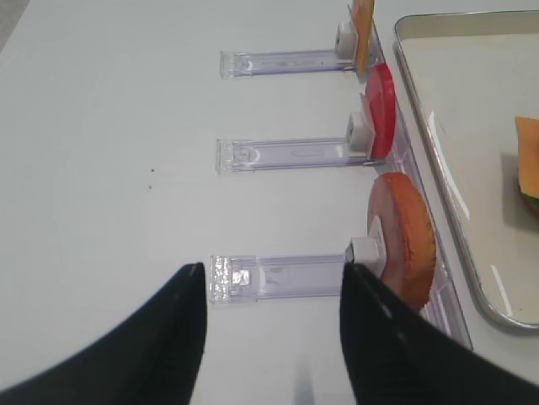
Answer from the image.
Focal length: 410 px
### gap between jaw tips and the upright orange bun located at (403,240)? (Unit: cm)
14.1 cm.

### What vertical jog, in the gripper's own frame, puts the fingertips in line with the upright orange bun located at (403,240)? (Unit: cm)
4.8 cm down.

